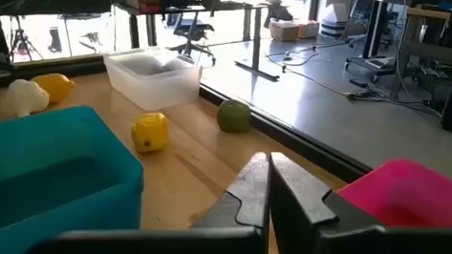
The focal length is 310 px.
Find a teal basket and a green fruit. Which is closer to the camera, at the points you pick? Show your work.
Teal basket: at (50, 183), depth ≈ 34.2 cm
Green fruit: at (232, 115), depth ≈ 46.3 cm
Comparison: 34.2 < 46.3
Closer: teal basket
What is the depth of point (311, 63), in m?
3.984
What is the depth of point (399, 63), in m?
3.051
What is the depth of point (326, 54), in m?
4.428
